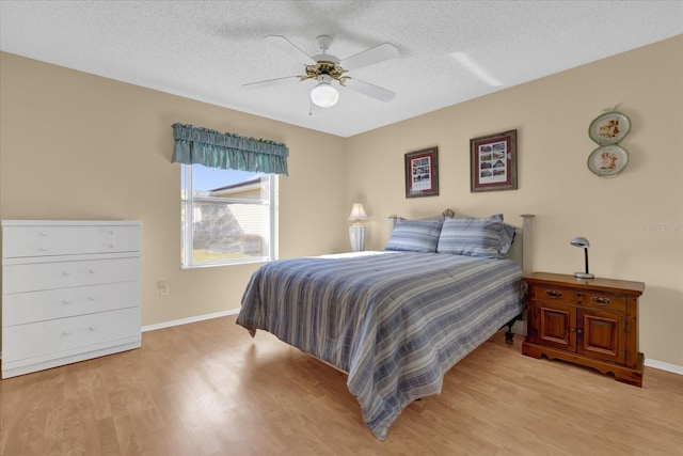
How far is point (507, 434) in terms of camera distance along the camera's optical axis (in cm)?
156

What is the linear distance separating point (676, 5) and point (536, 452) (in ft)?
8.82

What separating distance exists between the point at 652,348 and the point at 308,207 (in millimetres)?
3614

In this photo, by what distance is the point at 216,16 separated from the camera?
2.02 metres

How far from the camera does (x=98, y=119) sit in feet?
9.18

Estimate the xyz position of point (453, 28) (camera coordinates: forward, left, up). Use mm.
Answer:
(2145, -764, 1366)

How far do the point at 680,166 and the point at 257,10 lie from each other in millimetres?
3066

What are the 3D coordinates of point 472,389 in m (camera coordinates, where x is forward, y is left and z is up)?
(1.98, -0.83, -1.02)

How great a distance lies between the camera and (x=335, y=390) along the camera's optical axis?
1.98m

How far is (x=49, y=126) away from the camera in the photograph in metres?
2.58

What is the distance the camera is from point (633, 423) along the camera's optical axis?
5.41ft

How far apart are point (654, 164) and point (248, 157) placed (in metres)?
3.67

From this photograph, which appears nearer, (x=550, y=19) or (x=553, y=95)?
(x=550, y=19)

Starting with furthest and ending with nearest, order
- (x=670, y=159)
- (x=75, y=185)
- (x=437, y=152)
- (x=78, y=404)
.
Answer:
1. (x=437, y=152)
2. (x=75, y=185)
3. (x=670, y=159)
4. (x=78, y=404)

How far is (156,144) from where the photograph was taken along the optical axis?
3104mm

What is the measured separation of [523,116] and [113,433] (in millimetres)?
3824

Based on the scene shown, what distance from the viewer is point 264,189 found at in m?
4.01

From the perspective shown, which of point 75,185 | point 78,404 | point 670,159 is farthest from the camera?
point 75,185

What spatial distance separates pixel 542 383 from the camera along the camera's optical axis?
2.06m

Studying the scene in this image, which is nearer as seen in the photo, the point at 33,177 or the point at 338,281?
the point at 338,281

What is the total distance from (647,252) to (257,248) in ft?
12.2

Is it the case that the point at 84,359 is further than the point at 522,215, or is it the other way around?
the point at 522,215

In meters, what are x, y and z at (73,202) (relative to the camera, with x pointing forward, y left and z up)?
(2.68, 2.30, 0.22)
